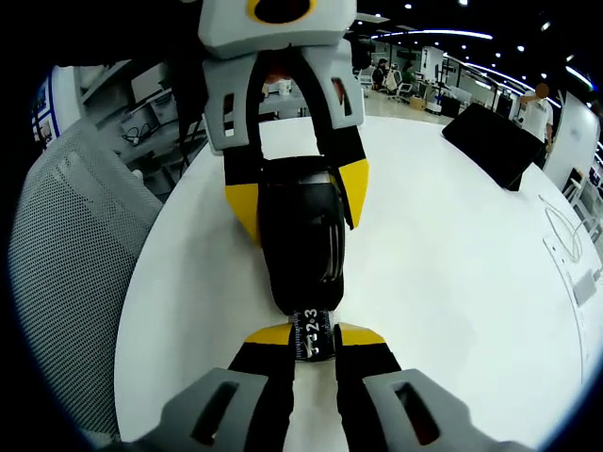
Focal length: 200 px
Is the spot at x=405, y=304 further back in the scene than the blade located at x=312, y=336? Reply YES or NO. YES.
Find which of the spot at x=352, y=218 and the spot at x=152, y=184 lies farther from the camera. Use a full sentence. Of the pair the spot at x=352, y=218 and the spot at x=152, y=184, the one farther out is the spot at x=152, y=184.
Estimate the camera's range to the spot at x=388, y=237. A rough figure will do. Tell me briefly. The spot at x=388, y=237 lies at roughly 0.17m from the camera.
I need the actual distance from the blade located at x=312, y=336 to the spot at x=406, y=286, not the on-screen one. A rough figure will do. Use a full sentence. The vector from the blade located at x=312, y=336 to the spot at x=406, y=286 has a length of 0.08m.
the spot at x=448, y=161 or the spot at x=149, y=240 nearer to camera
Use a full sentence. Of the spot at x=448, y=161 and the spot at x=149, y=240, nearest the camera position is the spot at x=149, y=240.
